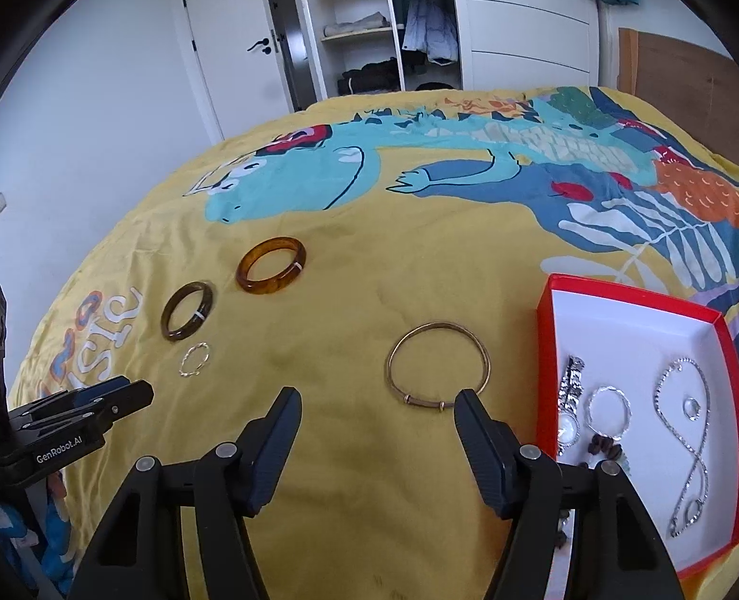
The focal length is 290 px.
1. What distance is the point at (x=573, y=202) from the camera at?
284 millimetres
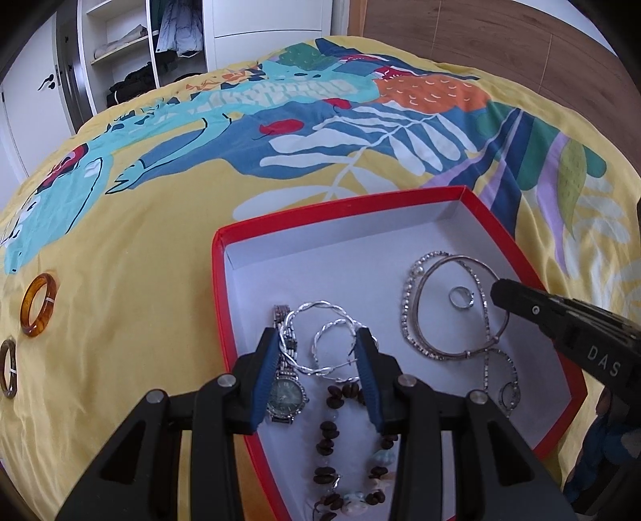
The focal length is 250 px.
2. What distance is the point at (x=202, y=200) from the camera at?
203 millimetres
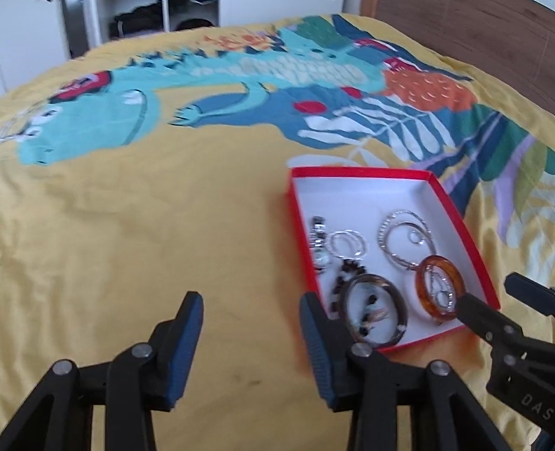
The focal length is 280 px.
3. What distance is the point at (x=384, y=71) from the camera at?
630 millimetres
